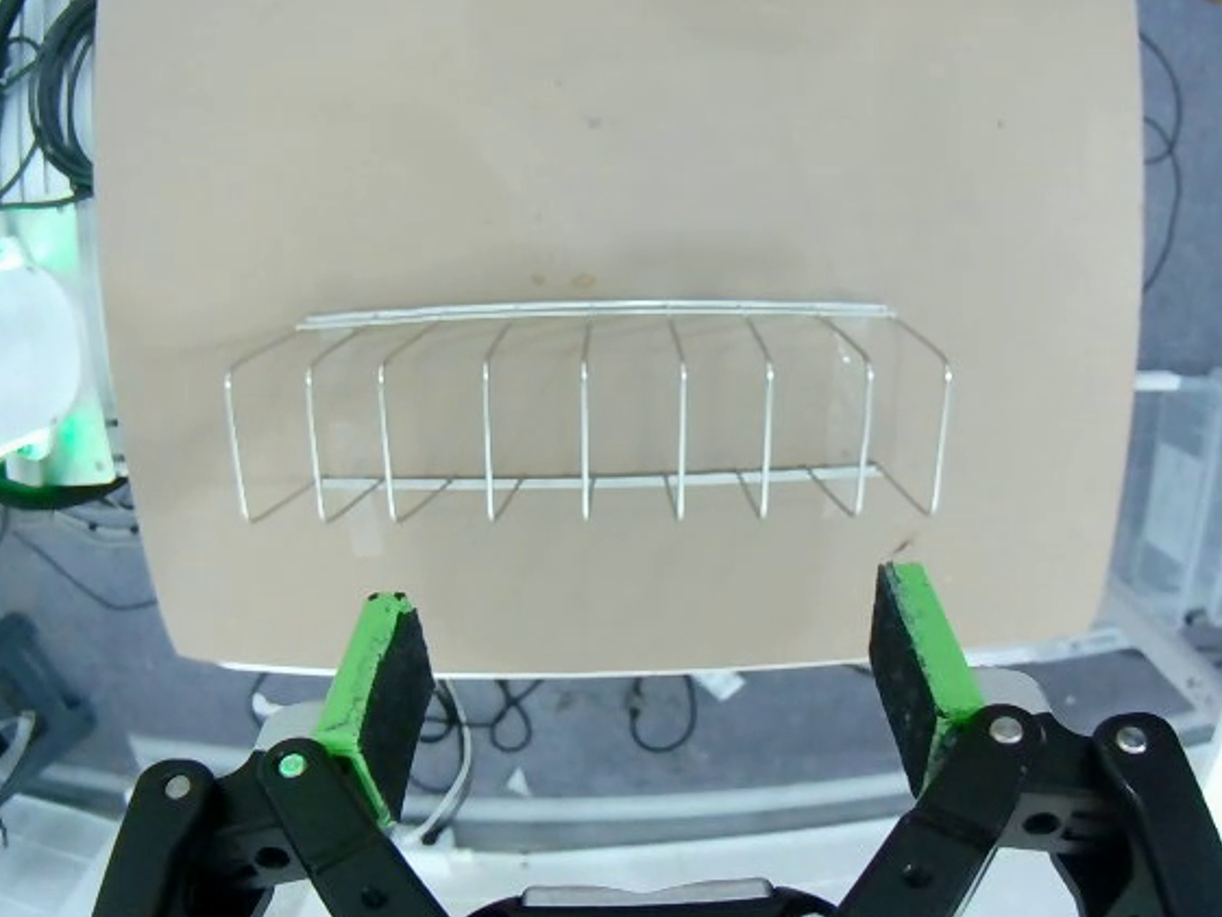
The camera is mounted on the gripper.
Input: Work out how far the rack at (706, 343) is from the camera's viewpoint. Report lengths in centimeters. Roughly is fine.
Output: About 40 cm.
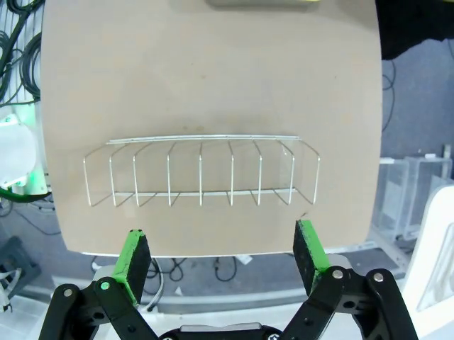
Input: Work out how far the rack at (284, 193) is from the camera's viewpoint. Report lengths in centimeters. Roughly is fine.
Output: About 42 cm.
